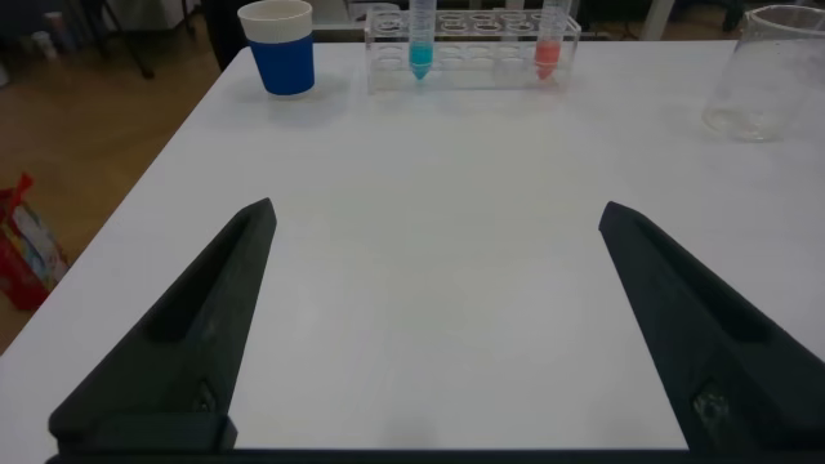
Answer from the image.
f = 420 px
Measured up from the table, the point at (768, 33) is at 9.9 cm.
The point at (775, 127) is 2.0 cm above the table.
